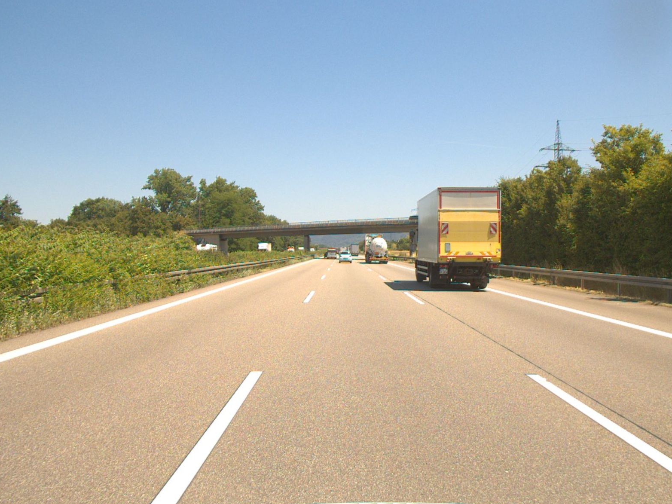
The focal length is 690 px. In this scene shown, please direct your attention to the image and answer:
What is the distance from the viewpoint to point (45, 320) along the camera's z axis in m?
13.3

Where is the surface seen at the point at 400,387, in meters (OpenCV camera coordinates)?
(0.72, 1.45, 7.76)

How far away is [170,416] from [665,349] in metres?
8.06

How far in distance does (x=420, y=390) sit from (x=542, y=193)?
4008cm

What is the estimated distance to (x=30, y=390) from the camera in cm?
756

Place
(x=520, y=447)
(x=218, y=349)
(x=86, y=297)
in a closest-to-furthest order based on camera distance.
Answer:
(x=520, y=447) → (x=218, y=349) → (x=86, y=297)

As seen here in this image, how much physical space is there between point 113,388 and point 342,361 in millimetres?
3130

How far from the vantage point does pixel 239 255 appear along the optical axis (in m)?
49.8

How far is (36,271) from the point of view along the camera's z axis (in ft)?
45.8

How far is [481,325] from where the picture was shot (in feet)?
47.0

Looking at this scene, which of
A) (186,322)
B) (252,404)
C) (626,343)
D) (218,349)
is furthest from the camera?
(186,322)

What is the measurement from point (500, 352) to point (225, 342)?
4.47 metres

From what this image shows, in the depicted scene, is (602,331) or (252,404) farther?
(602,331)

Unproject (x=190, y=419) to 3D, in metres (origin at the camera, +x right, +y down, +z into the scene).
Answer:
(-1.31, 1.44, 6.34)

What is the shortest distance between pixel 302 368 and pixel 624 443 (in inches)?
174

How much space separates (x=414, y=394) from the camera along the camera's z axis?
7.38 metres

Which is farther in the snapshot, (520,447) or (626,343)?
(626,343)

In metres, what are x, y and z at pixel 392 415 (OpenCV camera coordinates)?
(0.53, 1.45, 6.42)

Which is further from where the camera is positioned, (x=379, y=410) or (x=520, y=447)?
(x=379, y=410)

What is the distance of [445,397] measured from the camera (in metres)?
7.28

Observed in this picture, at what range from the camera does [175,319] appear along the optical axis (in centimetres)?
1511

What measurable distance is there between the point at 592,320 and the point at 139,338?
9.85 metres

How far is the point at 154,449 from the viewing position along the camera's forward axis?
5.39 meters
